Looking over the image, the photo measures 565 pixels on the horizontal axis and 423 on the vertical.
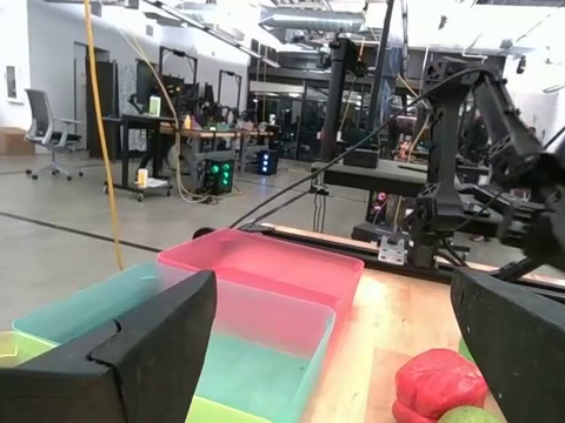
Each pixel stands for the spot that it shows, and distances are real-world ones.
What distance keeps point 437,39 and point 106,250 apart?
450.0 cm

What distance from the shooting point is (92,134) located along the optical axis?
18.344ft

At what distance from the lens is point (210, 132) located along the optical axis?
4.690 metres

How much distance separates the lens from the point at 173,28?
541.6 centimetres

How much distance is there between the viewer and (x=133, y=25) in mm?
5324

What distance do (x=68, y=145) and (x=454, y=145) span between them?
221.22 inches

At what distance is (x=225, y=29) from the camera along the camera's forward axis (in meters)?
5.501

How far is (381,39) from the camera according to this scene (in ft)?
3.430

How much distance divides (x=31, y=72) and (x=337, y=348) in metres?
6.137

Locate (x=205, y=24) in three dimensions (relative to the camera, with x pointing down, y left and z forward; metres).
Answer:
(-2.645, 1.080, 5.436)

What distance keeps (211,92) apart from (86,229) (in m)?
2.688

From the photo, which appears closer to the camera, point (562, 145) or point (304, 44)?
point (562, 145)

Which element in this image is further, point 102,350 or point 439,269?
point 439,269

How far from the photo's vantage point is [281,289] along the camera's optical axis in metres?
0.606

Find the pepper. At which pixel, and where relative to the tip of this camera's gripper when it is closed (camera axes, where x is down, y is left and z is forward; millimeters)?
(436, 382), offset (125, -116, 206)

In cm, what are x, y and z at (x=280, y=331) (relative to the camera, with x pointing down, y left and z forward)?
(14.0, 0.2, 44.1)

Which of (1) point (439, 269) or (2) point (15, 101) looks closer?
(1) point (439, 269)

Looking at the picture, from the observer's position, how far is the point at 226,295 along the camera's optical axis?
0.457m
